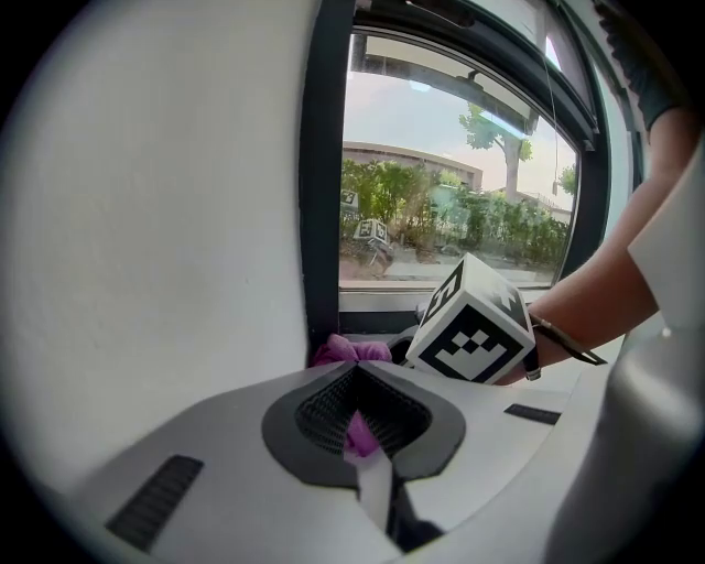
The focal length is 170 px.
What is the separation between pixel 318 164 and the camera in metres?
0.143

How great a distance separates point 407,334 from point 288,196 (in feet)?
0.659

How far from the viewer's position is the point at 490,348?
0.083m

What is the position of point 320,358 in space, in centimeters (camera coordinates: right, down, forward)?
(-4.8, 11.2, 22.2)

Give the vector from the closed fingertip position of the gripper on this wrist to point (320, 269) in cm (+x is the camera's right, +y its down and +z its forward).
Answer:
(-4.7, -6.6, 7.9)

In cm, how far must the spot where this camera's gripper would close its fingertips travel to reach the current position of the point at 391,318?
19.0

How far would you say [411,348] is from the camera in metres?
0.108

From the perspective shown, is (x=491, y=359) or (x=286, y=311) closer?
(x=491, y=359)

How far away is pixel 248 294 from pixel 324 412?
0.071 metres

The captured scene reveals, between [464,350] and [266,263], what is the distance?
137mm

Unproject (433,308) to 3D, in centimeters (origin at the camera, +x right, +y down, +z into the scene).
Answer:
(6.3, 2.3, 12.3)

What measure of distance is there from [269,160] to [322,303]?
16.3 centimetres

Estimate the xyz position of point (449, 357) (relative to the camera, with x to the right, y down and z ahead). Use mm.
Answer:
(63, 51, 95)

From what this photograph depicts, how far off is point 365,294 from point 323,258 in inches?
6.68

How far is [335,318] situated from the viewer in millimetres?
220

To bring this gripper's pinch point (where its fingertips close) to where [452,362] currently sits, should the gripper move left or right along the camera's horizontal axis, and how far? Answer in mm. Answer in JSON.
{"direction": "right", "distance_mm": 57}

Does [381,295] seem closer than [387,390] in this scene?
No

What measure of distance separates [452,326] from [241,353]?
115mm

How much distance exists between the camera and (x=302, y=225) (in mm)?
167

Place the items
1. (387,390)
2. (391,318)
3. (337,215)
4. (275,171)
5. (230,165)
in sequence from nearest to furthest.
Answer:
(230,165), (387,390), (275,171), (337,215), (391,318)

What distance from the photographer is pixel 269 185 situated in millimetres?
92

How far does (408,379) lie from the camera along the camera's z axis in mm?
77

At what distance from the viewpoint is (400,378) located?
0.258 feet

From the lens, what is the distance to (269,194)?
9.4cm

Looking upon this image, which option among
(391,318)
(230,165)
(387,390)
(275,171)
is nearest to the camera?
(230,165)

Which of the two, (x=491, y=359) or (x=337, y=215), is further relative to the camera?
(x=337, y=215)

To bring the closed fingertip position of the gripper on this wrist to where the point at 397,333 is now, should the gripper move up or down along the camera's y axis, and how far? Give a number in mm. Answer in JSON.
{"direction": "down", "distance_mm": 48}
